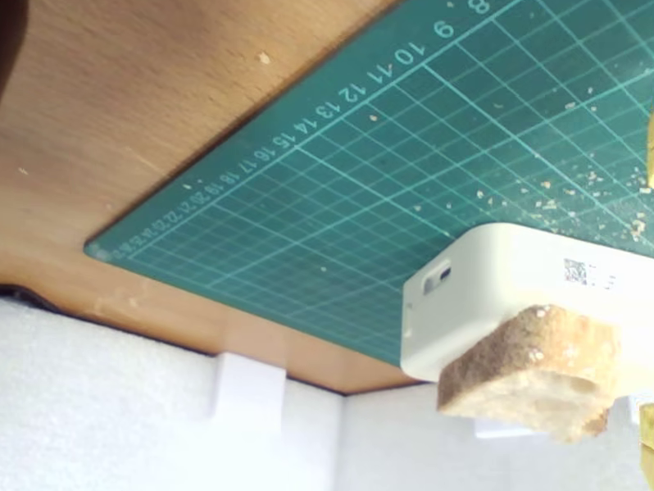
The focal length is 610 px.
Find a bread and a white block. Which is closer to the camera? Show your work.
Bread: at (496, 383), depth ≈ 29.9 cm
White block: at (252, 381), depth ≈ 59.5 cm
Comparison: 29.9 < 59.5
Closer: bread
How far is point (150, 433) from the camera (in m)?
0.53
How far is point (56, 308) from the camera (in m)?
0.51
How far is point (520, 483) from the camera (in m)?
0.50
